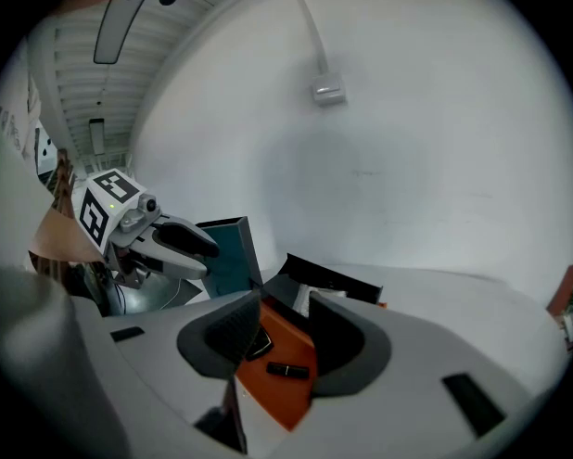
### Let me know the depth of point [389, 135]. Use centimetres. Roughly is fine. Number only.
29

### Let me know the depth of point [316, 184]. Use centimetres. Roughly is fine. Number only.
44

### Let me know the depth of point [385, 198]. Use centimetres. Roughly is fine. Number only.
36

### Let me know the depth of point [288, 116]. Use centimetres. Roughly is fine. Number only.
39

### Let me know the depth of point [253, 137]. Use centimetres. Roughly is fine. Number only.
47

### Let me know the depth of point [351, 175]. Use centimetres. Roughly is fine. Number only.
38

